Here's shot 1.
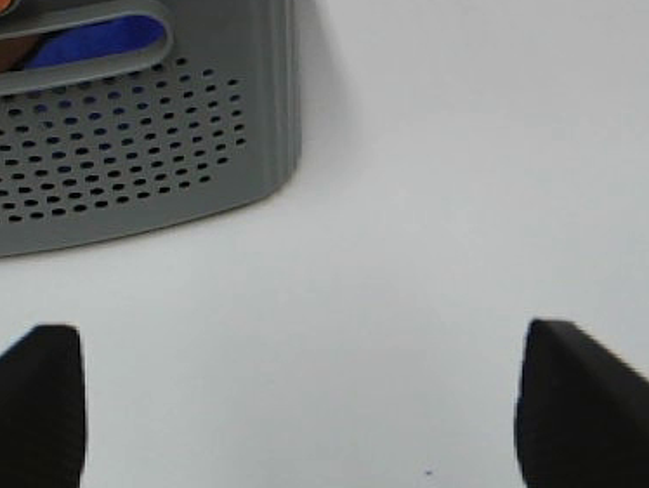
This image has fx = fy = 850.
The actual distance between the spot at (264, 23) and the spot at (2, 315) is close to eight inches.
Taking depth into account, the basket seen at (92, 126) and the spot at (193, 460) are six inches apart.
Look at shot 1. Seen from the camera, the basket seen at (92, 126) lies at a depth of fourteen inches.
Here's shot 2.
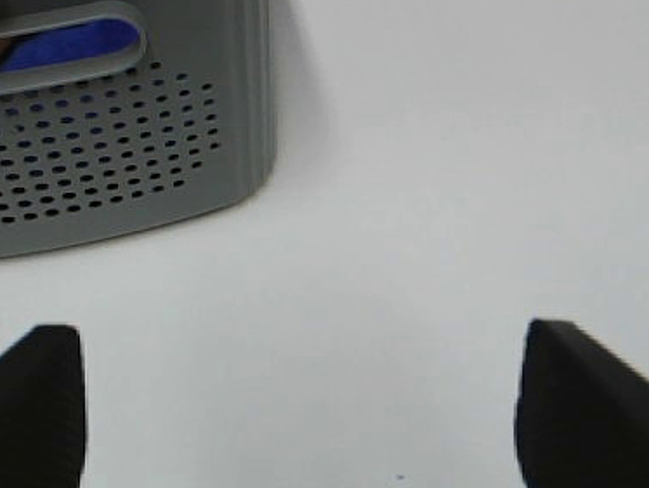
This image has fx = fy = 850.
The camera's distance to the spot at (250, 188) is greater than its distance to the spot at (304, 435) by three inches.
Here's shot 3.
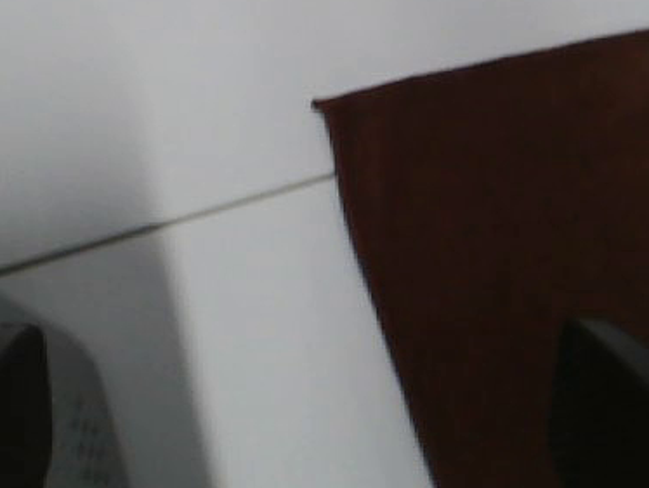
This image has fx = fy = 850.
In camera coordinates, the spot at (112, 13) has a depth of nineteen inches.
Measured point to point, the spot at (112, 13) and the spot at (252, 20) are three inches apart.
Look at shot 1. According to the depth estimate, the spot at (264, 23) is fourteen inches from the camera.
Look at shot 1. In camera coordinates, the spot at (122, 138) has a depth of fifteen inches.
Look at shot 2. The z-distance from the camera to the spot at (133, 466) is fifteen inches.
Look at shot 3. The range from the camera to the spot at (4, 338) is four inches.
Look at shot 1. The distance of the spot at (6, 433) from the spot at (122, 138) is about twelve inches.
